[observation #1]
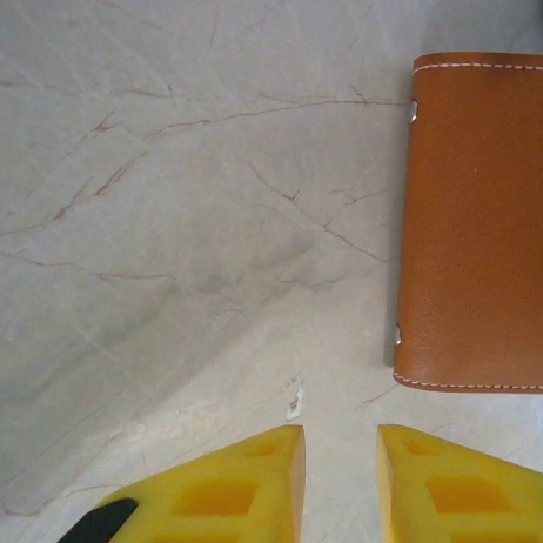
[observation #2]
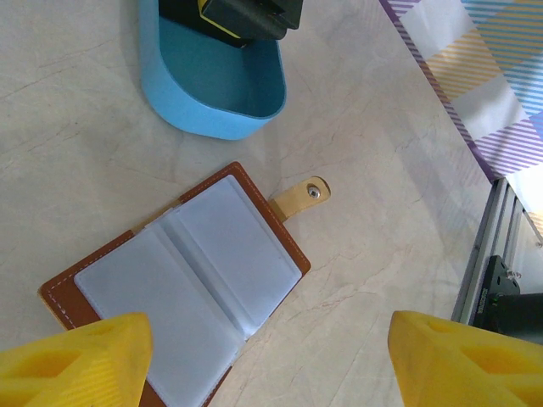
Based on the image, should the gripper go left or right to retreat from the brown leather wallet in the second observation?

right

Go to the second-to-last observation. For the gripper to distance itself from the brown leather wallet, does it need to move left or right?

left

